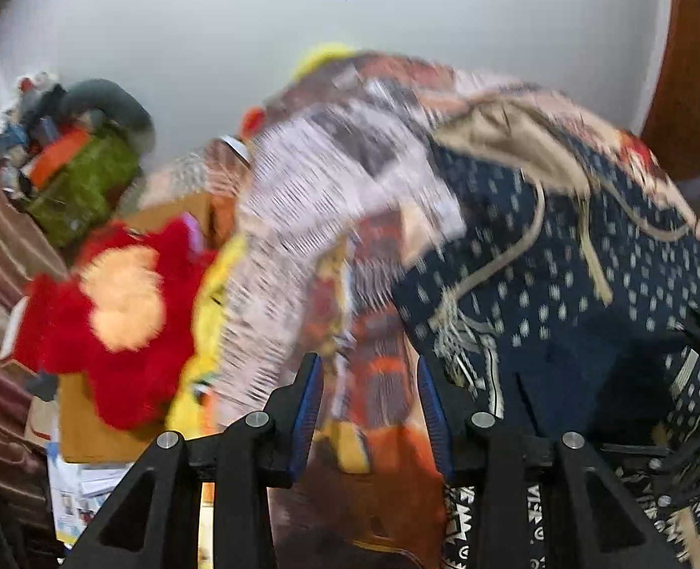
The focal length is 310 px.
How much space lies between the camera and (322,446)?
189mm

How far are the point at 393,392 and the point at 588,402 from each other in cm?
18.1

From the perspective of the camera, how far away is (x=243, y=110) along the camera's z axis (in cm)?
118.3

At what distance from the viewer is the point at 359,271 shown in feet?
0.991

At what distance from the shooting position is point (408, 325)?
0.271m

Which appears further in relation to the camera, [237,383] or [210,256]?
[210,256]

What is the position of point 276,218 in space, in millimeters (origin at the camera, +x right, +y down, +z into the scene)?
(-88, -78, 352)

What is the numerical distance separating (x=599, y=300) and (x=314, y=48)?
1.332 m

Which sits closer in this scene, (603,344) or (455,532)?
(455,532)

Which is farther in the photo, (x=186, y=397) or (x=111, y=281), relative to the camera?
(x=111, y=281)

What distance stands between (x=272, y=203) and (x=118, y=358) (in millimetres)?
274

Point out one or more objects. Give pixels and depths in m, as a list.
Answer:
- patterned bedsheet [370,322]: 0.271 m
- patterned spread [370,396]: 0.230 m
- red plush toy [114,306]: 0.290 m

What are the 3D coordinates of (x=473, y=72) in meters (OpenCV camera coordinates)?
(0.264, -0.470, 0.521)

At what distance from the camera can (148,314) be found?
1.006 ft

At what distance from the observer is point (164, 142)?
46.95 inches

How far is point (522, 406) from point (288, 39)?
139.5 centimetres

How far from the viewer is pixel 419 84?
18.86 inches

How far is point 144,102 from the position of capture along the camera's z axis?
3.253 feet
